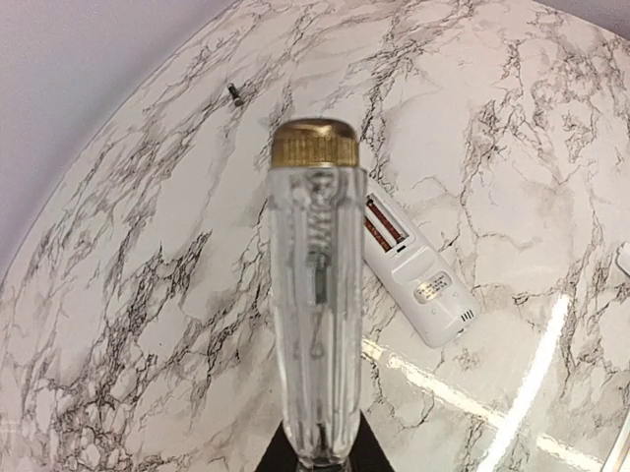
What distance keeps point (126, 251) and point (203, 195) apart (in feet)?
0.34

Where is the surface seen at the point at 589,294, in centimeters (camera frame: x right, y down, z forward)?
(20.7, 4.0, 19.7)

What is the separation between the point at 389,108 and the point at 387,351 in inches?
8.91

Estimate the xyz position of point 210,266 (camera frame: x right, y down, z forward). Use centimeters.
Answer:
(-9.6, 2.1, 27.6)

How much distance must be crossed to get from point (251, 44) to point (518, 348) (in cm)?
48.0

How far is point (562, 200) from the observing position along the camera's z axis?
0.759ft

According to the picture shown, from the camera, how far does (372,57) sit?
345mm

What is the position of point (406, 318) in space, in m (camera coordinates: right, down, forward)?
(0.060, 0.053, 0.226)

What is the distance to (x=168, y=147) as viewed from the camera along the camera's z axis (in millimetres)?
356

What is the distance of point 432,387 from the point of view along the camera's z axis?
20.2 centimetres

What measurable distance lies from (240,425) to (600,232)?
0.33 meters

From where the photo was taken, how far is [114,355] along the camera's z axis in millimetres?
262

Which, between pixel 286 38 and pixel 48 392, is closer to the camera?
pixel 48 392

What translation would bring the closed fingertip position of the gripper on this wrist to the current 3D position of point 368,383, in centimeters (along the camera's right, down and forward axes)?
(3.2, 4.3, 12.0)

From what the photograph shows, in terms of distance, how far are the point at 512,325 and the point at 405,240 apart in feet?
0.33

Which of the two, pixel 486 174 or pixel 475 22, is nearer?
pixel 486 174

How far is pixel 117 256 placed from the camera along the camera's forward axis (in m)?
0.31

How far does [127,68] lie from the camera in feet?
1.42

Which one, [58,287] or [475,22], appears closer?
[58,287]

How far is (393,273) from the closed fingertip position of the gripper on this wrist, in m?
0.14

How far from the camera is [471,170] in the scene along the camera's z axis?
260 millimetres

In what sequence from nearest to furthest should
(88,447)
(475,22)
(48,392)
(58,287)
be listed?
(88,447) < (48,392) < (58,287) < (475,22)

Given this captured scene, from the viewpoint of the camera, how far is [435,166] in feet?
0.88

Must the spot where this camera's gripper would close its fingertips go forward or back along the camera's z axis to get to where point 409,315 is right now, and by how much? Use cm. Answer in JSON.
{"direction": "forward", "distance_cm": 12.3}

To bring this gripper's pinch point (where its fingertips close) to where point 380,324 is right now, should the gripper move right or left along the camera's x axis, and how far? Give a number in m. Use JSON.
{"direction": "right", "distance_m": 0.041}

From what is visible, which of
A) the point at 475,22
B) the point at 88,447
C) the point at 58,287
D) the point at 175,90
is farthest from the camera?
the point at 175,90

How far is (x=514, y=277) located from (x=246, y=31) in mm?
488
